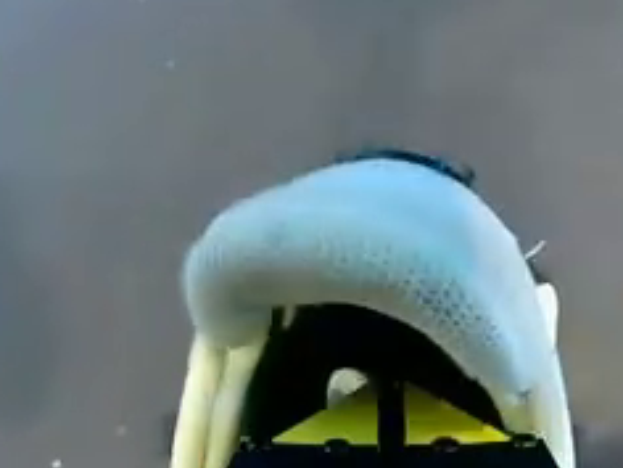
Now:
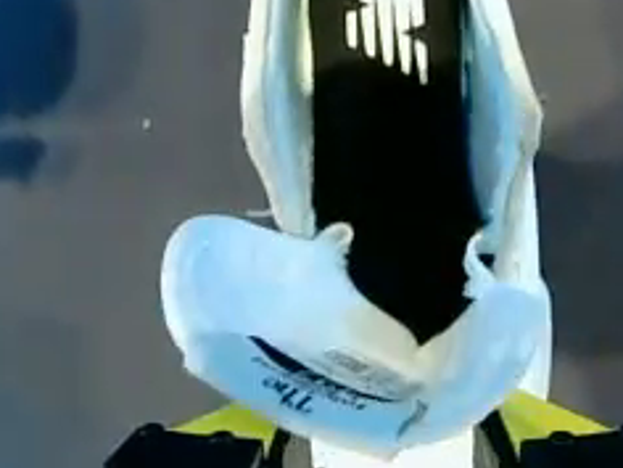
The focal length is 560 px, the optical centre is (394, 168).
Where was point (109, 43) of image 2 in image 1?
[18, 335]
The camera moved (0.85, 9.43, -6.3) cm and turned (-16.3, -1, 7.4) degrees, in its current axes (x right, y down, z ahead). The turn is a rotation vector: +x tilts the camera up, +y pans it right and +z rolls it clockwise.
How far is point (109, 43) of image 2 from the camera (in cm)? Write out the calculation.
Same point in image 1: (18, 335)
Lens distortion: too large to triangulate
Estimated depth ≈ 25.4 cm
